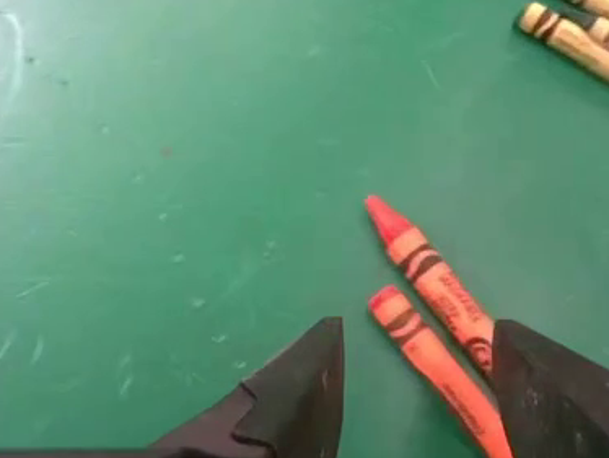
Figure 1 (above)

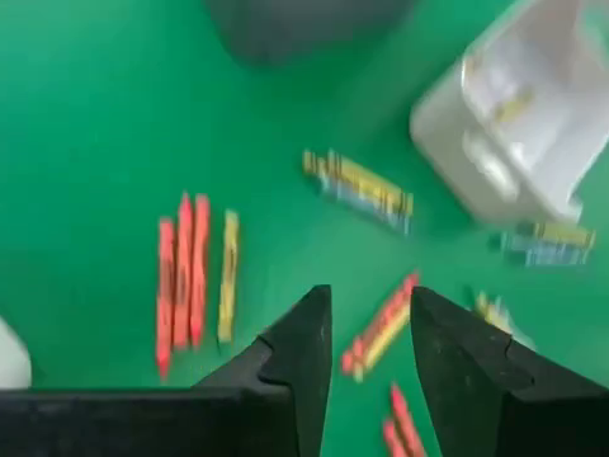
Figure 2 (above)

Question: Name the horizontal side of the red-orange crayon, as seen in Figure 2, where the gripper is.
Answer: right

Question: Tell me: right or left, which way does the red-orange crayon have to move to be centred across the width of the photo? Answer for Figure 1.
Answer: left

